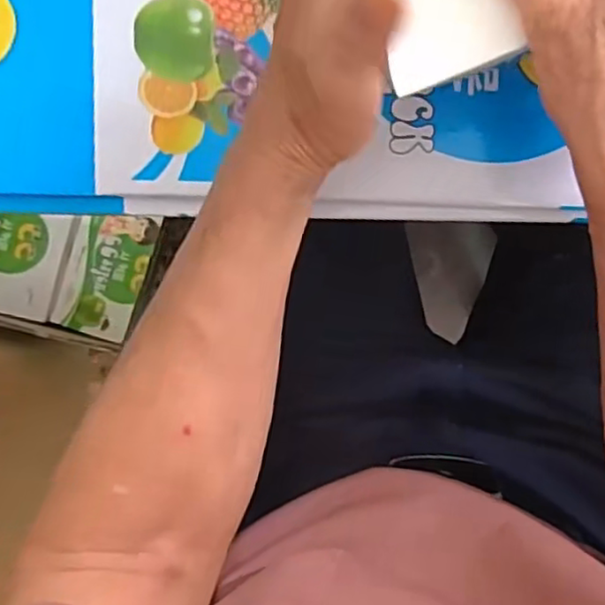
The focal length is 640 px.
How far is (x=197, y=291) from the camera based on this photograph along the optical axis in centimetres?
31.0

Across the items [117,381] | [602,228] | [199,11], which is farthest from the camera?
[199,11]

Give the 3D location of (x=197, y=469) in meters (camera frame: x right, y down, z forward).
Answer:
(-0.043, 0.077, 0.322)

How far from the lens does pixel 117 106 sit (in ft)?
1.333

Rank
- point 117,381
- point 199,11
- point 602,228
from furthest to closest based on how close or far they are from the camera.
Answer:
1. point 199,11
2. point 117,381
3. point 602,228

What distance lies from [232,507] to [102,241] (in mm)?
395

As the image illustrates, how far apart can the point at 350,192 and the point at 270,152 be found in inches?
5.75

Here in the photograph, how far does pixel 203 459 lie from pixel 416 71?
0.210 m

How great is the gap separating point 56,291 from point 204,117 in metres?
0.351

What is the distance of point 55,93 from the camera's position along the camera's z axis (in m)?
0.409

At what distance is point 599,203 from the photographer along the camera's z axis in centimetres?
26.8

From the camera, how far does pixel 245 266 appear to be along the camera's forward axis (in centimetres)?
31.0

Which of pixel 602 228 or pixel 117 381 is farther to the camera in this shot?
pixel 117 381

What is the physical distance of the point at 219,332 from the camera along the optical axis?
314 mm

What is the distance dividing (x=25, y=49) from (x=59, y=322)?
13.00 inches

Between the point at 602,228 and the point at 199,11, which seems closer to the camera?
the point at 602,228

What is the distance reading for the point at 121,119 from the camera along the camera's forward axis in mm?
407

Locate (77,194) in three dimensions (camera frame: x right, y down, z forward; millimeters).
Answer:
(-121, -63, 410)

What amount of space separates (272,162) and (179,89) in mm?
134

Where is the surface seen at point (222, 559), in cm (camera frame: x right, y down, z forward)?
(-3.5, 13.2, 35.4)

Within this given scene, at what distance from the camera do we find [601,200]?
0.266 meters

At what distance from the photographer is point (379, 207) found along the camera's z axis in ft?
1.312
